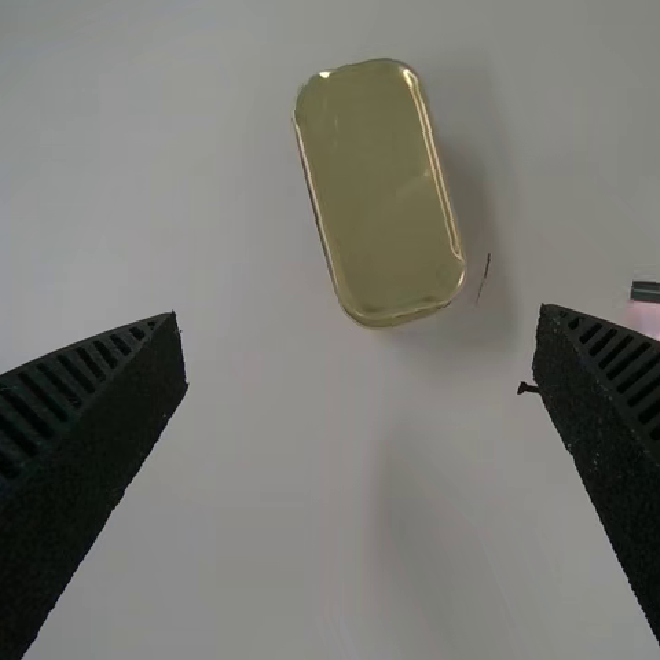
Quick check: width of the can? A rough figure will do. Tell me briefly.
Somewhere near 50 mm.
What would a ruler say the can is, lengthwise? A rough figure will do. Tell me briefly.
99 mm, roughly.
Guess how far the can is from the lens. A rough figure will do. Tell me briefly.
Looks like 202 mm.
